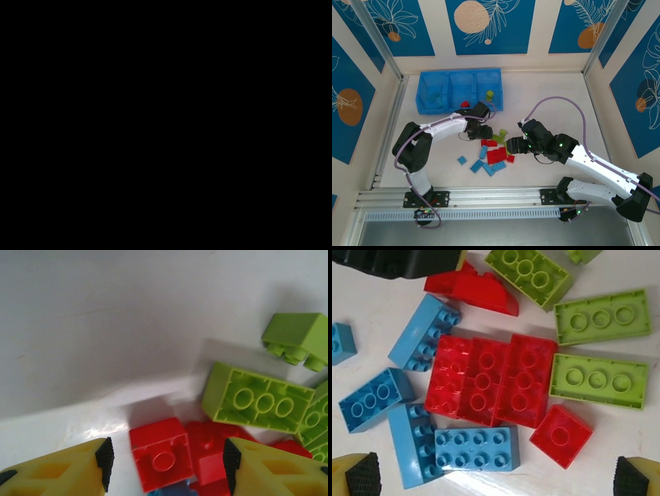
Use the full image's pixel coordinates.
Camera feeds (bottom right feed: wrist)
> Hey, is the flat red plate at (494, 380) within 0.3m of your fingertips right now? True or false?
True
